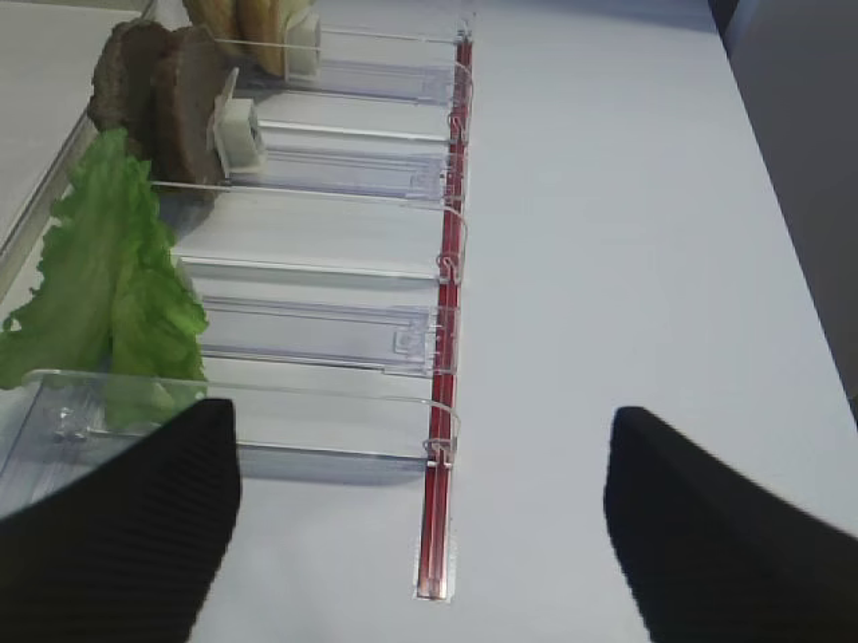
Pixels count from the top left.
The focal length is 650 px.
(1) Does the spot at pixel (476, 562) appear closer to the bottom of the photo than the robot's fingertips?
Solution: yes
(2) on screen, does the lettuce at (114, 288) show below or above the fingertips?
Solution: above
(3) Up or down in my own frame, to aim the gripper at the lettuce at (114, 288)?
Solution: down
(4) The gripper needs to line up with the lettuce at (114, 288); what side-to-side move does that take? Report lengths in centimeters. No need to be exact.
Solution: left by 13
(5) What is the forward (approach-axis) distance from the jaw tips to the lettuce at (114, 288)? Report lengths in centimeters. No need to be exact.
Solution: 15
